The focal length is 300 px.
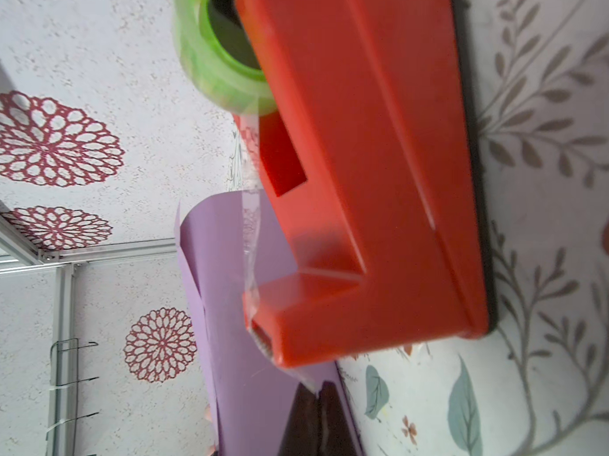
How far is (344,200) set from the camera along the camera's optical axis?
2.88 inches

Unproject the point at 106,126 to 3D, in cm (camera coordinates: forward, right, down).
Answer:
(47.9, -30.8, -14.7)

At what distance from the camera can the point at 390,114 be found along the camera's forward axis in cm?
7.5

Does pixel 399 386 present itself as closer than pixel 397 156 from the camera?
No

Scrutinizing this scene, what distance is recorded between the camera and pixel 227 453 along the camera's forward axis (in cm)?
18.7

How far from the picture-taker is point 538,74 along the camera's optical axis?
0.07 m

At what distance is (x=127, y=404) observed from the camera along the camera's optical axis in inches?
27.89

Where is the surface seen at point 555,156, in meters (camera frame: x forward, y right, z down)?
(0.071, 0.062, -0.017)

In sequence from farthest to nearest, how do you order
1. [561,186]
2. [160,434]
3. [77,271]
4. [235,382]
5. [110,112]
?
[77,271] > [160,434] > [110,112] > [235,382] > [561,186]

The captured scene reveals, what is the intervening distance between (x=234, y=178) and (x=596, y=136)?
0.47 metres

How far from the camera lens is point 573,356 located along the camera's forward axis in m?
0.07

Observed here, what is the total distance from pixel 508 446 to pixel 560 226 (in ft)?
0.22

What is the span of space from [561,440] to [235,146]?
46.5 cm

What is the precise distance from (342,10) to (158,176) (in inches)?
24.25

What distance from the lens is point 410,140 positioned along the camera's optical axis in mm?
76

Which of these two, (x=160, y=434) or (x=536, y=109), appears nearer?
(x=536, y=109)

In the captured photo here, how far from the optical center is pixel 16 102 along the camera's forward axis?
0.41m

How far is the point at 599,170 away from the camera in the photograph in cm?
6.3

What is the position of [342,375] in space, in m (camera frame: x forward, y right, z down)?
(0.191, 0.025, 0.090)

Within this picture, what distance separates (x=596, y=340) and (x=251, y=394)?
0.559ft

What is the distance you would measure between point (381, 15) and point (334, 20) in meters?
0.01

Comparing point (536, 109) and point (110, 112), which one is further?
point (110, 112)

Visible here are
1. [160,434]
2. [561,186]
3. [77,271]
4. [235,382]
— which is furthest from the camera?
[77,271]
